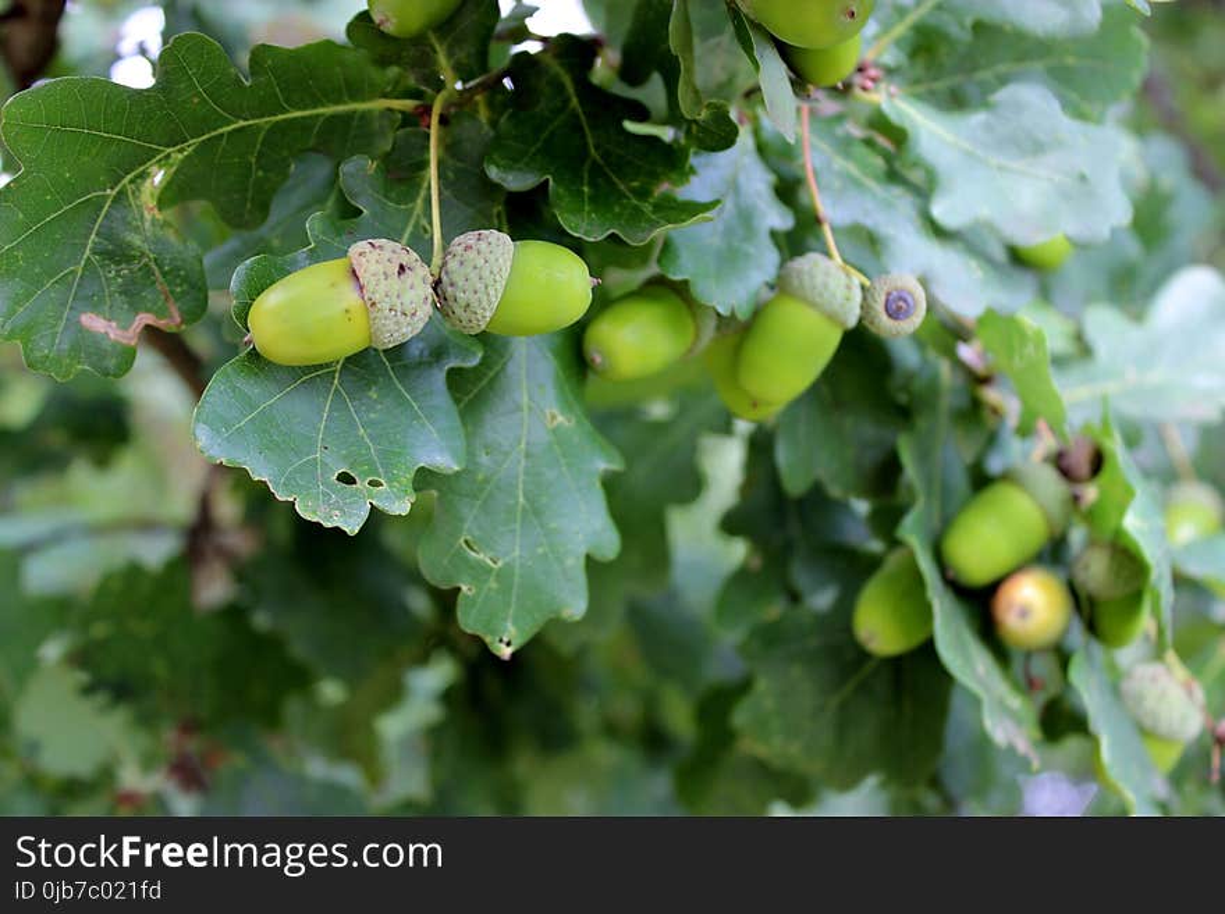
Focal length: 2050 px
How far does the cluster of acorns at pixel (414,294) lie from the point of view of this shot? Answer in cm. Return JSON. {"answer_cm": 30.2}
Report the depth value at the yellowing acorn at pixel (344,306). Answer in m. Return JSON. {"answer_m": 0.299}
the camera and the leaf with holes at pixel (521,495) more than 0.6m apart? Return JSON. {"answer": false}
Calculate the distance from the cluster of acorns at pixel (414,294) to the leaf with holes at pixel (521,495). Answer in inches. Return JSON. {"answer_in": 2.1}
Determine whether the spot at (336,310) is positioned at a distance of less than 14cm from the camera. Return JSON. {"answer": false}
